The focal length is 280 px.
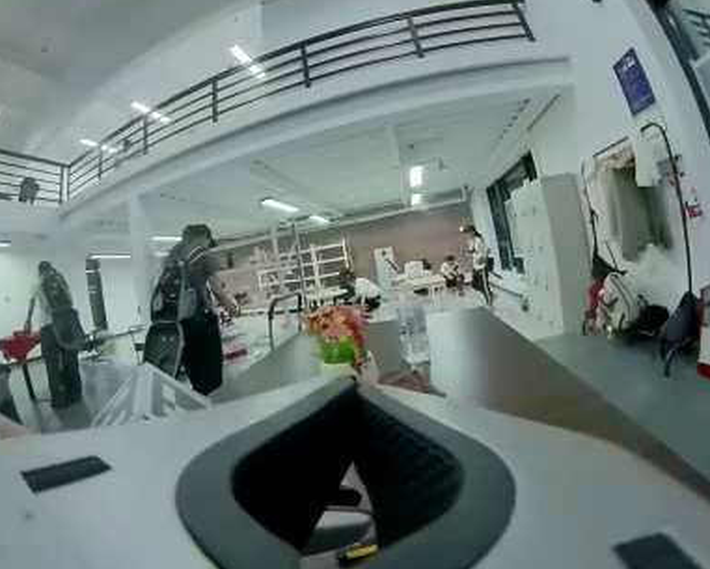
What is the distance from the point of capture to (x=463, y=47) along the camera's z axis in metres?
2.121

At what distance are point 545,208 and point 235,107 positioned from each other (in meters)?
3.545

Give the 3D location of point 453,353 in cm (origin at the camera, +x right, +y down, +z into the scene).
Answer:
(24.8, 18.0, 69.5)

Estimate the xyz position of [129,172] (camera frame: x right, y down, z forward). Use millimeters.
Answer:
(-2833, -1292, 2800)

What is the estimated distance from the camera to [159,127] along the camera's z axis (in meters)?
2.985

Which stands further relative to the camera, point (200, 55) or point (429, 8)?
point (200, 55)

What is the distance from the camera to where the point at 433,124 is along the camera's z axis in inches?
117.85

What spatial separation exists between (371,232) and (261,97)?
3.593 meters

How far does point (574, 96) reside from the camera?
1.858m

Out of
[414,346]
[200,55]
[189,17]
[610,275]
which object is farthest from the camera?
[200,55]

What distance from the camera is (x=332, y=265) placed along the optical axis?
576.7 centimetres

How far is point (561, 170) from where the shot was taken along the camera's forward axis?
255.2cm

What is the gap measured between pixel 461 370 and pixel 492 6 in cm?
364.0

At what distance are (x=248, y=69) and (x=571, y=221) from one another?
3972 mm

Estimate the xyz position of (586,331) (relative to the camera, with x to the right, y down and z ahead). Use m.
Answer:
(2.010, 0.473, 2.067)

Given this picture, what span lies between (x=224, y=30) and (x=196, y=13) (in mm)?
1075

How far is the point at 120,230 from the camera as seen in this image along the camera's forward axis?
4551 millimetres

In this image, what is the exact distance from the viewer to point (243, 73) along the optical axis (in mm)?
2635

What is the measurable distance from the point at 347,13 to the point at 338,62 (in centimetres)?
75.0

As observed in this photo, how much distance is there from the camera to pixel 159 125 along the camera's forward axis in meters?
2.984

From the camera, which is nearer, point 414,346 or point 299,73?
point 414,346

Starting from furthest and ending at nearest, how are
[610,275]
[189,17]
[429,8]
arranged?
[189,17], [429,8], [610,275]

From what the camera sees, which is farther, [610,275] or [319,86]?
[319,86]
